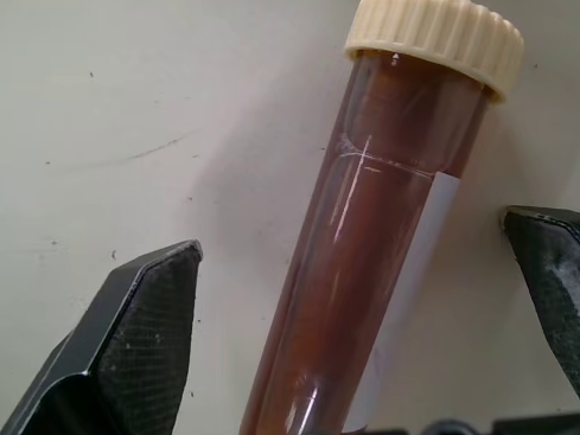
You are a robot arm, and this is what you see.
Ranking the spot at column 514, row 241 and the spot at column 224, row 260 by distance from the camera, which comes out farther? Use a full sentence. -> Of the spot at column 514, row 241 and the spot at column 224, row 260, the one sitting further away is the spot at column 224, row 260.
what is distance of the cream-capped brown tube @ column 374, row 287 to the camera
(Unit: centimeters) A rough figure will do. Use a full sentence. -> In camera coordinates, the cream-capped brown tube @ column 374, row 287 has a depth of 9cm.
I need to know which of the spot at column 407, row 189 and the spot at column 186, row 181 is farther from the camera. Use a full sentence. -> Between the spot at column 407, row 189 and the spot at column 186, row 181, the more distant from the lens is the spot at column 186, row 181.
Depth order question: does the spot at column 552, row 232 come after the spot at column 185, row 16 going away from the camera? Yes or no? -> no
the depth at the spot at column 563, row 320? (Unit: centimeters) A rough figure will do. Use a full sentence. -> The estimated depth of the spot at column 563, row 320 from the camera is 8cm.
